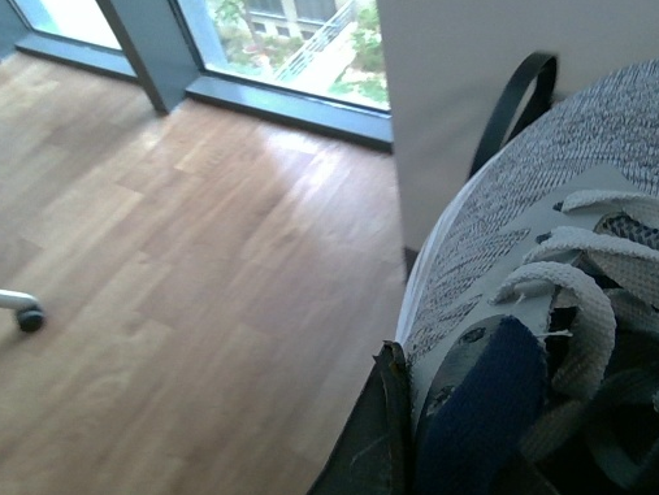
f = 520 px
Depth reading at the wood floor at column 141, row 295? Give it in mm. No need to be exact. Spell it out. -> one thousand seventy-one millimetres
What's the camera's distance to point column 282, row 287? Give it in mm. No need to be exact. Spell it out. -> one thousand twenty-three millimetres
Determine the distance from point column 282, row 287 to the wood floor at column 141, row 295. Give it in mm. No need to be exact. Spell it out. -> two hundred ninety-four millimetres
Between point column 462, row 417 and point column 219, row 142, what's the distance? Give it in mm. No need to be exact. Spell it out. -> one thousand three hundred fifty-eight millimetres
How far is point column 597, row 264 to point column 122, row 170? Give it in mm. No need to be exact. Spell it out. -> one thousand three hundred ninety millimetres
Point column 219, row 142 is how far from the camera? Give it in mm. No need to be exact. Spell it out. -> one thousand three hundred fifty-six millimetres
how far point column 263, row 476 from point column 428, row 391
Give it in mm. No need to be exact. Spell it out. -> seven hundred ninety-four millimetres
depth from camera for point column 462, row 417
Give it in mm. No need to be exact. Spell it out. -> sixty-three millimetres
